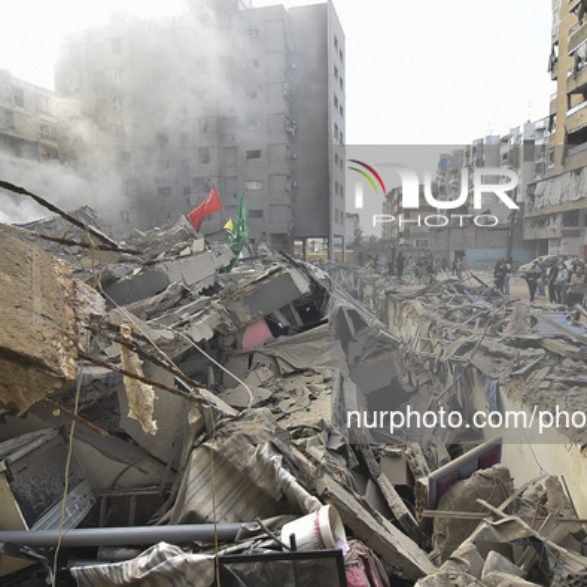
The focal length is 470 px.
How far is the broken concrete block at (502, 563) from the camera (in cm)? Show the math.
Edge pixels: (481, 572), (524, 572)
Actual size ~ 32.3 cm
Apparent size = 524 - 481 = 43 px
Distance from the camera = focal length * actual size / apparent size = 470 * 32.3 / 43 = 353.0 cm
